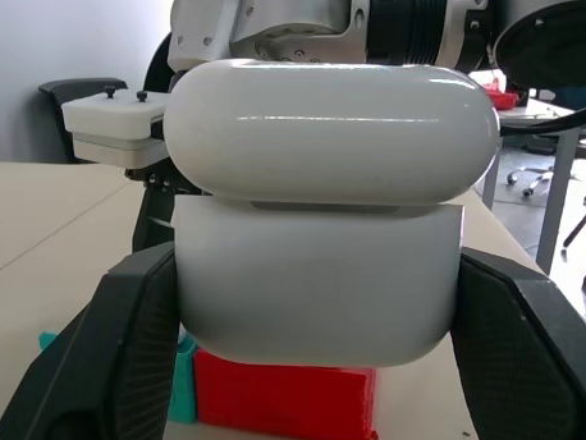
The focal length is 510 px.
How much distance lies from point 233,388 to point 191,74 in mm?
182

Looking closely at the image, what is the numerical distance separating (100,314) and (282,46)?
0.21 metres

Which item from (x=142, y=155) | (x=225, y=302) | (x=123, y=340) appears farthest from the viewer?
(x=142, y=155)

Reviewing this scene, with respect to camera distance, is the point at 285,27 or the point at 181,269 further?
the point at 285,27

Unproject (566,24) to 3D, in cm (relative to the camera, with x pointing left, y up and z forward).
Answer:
(-12.3, 8.8, 23.0)

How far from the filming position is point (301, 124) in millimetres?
77

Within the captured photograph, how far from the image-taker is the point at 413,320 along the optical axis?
0.09 meters

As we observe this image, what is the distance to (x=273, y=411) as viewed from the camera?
233 mm

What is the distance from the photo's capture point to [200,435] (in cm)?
24.4

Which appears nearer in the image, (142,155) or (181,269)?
(181,269)

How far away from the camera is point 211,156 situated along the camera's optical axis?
0.08 m

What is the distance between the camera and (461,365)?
0.294 feet

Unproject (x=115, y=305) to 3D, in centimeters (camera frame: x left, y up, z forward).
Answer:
(2.5, -1.2, 7.1)

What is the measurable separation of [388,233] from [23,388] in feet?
0.19

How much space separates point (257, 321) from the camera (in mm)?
87

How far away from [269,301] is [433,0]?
0.21 meters

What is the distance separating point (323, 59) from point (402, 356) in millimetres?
203

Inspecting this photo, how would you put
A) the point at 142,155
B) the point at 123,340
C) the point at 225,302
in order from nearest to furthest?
the point at 123,340
the point at 225,302
the point at 142,155

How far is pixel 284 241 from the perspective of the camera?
3.28 inches

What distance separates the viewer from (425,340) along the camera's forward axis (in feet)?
0.28

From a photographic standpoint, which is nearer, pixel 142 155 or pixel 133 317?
pixel 133 317

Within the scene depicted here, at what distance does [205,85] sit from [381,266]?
0.04 meters

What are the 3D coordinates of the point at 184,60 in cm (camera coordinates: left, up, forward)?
(5.2, 7.7, 24.3)
